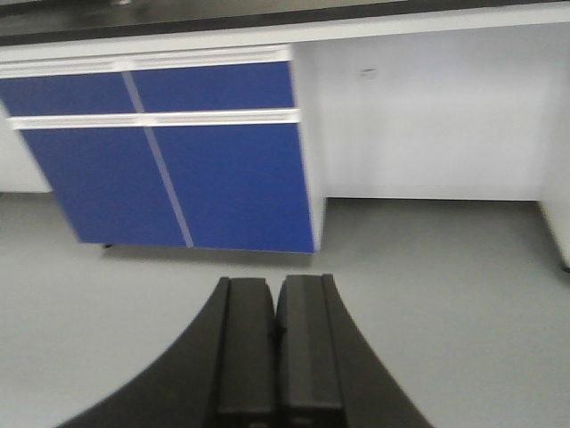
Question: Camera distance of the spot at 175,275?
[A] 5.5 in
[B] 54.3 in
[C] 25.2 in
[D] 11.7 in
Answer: B

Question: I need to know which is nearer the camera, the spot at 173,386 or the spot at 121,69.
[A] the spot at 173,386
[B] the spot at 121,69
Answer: A

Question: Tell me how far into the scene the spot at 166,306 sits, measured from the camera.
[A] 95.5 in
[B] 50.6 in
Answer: B

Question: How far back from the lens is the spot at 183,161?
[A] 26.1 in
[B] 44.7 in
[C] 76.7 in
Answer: B

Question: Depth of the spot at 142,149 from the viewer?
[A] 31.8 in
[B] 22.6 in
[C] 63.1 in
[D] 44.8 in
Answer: D

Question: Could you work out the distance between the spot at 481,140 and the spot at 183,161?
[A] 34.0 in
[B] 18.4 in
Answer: A

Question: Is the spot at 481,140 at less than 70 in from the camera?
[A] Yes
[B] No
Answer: A

